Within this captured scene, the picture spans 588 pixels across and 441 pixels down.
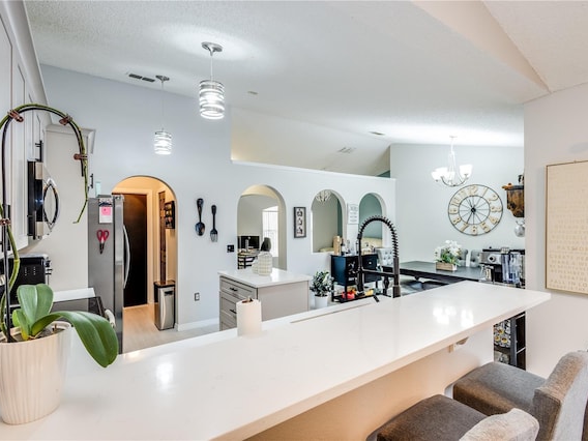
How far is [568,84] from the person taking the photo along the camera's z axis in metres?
2.32

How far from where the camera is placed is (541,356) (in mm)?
2551

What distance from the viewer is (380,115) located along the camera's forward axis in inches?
189

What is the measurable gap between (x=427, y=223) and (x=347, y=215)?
182cm

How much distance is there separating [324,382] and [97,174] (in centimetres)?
435

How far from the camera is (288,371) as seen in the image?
0.89 meters

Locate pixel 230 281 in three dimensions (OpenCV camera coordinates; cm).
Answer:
(-66, 63, 347)

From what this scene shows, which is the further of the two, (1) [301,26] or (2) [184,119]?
(2) [184,119]

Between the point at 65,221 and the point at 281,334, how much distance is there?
2.51 m

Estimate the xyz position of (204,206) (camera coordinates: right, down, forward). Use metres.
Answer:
(-1.33, -0.21, 4.96)

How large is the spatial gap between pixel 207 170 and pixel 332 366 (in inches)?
177

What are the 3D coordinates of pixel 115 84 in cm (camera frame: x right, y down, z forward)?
(-231, -176, 433)

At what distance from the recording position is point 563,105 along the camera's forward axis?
7.88 ft

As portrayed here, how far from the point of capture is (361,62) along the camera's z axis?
2975mm

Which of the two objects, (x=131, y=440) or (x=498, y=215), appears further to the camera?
(x=498, y=215)

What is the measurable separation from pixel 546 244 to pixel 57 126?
396 cm

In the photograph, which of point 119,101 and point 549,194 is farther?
point 119,101

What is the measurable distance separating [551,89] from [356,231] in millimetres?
4997

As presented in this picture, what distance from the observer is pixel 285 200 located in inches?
232

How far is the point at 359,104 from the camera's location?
437 cm

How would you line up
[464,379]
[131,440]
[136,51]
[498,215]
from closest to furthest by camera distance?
[131,440] < [464,379] < [136,51] < [498,215]

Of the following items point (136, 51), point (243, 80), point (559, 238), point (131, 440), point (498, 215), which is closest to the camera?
point (131, 440)

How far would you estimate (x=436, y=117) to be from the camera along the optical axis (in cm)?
434
